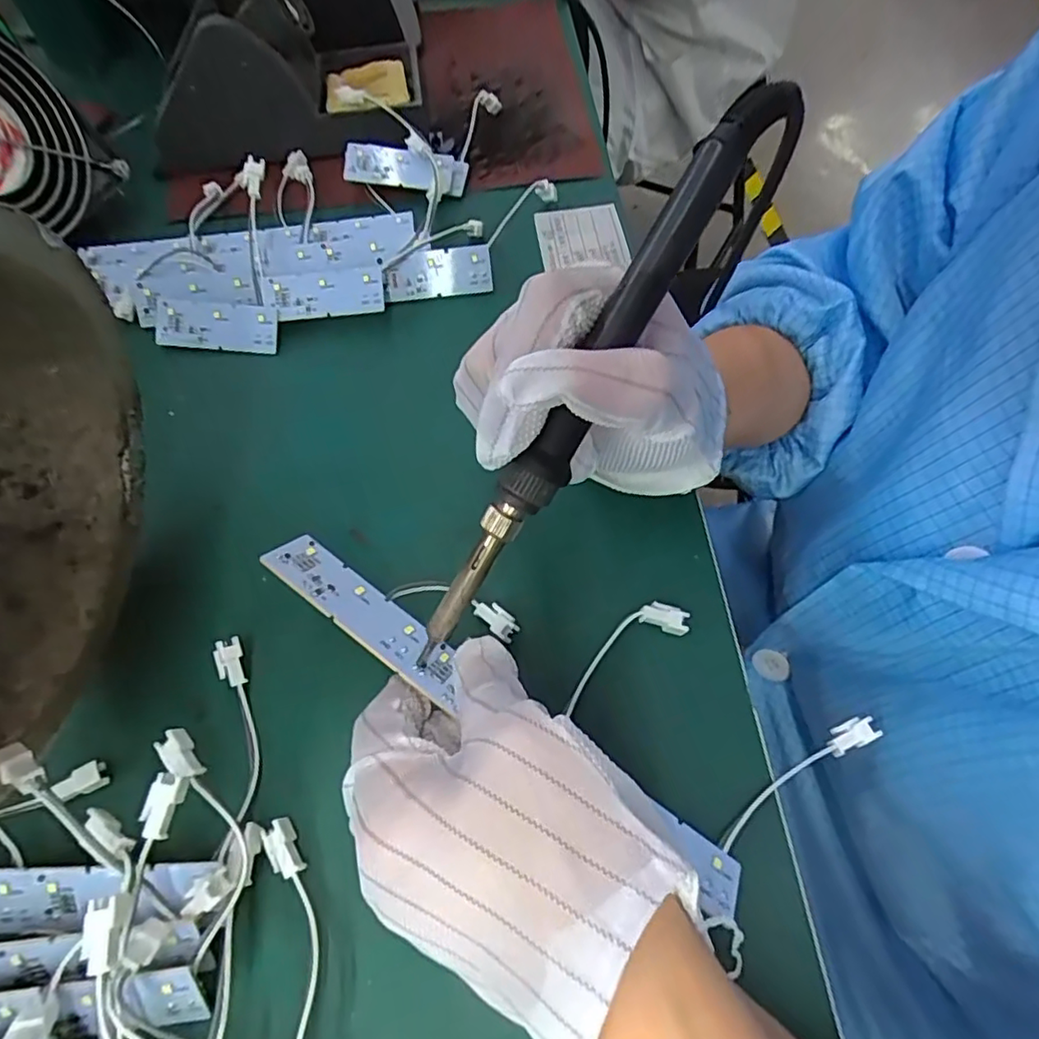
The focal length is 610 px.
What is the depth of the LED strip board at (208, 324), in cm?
33.0
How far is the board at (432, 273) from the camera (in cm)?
34.0
